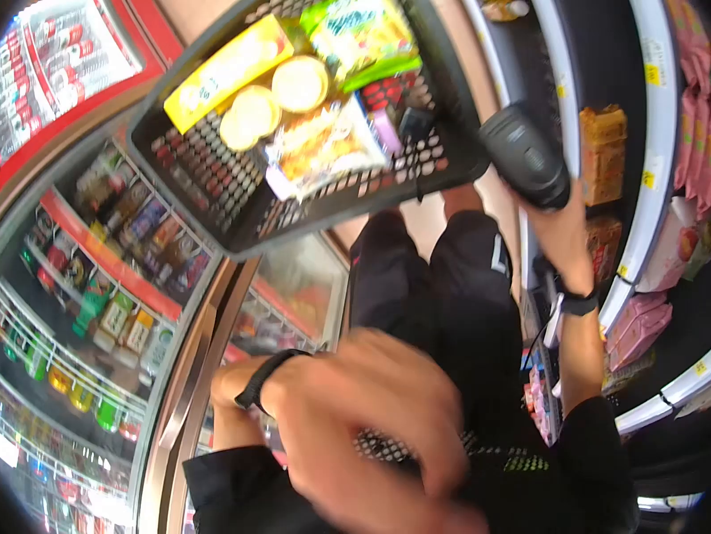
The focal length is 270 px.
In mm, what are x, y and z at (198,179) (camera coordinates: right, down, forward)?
(-312, -170, 455)

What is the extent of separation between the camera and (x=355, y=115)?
0.349 metres

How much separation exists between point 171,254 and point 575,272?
36.32 inches

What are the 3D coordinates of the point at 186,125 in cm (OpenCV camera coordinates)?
(-27.4, -22.4, 33.3)

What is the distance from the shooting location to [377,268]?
0.525m

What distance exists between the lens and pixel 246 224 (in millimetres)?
551

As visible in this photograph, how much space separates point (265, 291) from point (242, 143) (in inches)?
25.92

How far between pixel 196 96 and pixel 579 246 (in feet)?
1.701

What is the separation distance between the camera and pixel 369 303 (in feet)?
1.590

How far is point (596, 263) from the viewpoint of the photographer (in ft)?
1.811

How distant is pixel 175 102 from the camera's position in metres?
0.301

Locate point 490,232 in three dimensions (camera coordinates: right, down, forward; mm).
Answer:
(288, -72, 529)

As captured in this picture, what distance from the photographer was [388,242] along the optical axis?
561 mm

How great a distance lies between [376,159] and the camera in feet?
1.287

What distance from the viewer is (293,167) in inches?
16.62
